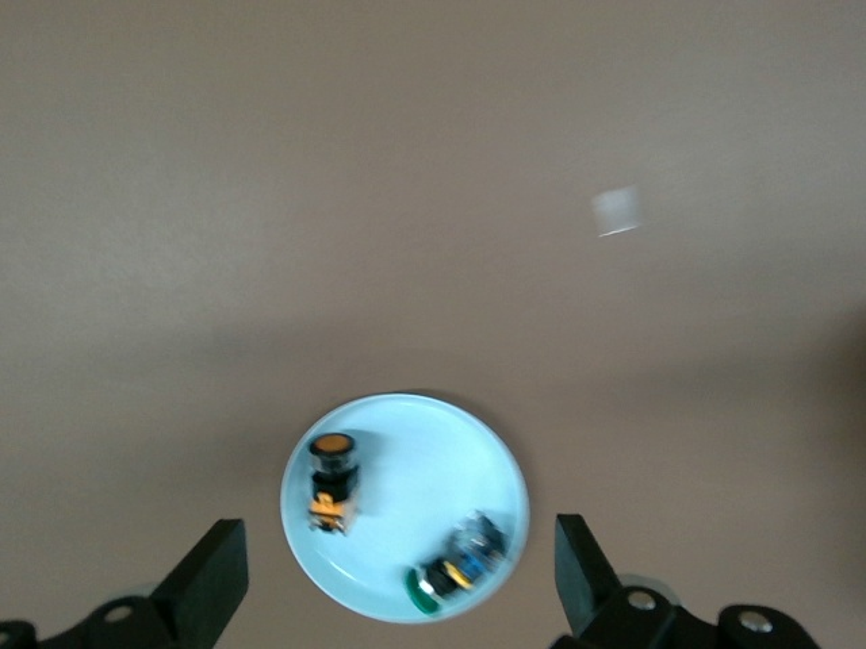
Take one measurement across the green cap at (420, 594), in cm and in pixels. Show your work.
Actual size: about 3.3 cm
Edge pixels: (406, 576), (434, 613)
Apparent size = sqrt((434 - 406)^2 + (613 - 576)^2) = 46 px
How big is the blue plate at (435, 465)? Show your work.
Actual size: about 18.7 cm
Edge pixels: (282, 508), (528, 508)
Apparent size = 528 - 282 = 246 px
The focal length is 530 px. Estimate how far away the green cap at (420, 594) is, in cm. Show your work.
Distance = focal length * actual size / apparent size = 530 * 3.3 / 46 = 38.0 cm
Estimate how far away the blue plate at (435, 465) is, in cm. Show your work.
Distance = focal length * actual size / apparent size = 530 * 18.7 / 246 = 40.3 cm
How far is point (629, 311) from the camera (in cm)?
37.8
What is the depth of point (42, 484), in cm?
42.5
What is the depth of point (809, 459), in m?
0.386
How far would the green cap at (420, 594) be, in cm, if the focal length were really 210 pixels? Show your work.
Distance = focal length * actual size / apparent size = 210 * 3.3 / 46 = 15.1 cm
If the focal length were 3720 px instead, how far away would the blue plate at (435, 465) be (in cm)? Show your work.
Distance = focal length * actual size / apparent size = 3720 * 18.7 / 246 = 282.8 cm
